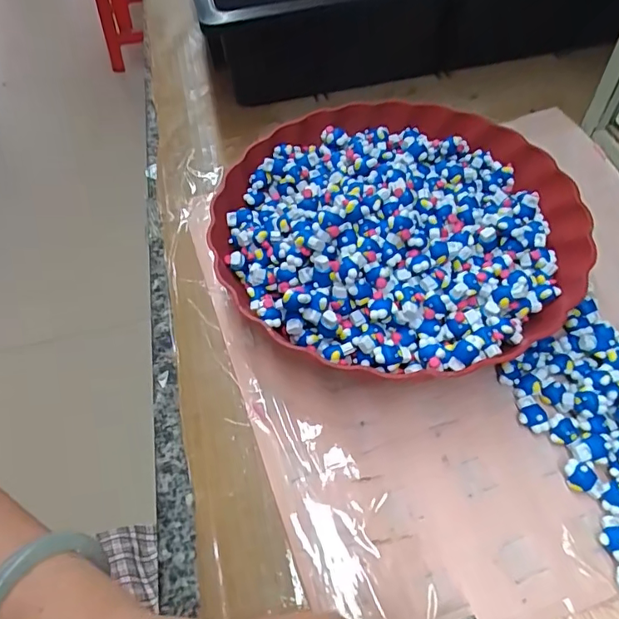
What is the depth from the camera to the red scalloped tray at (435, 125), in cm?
36.3
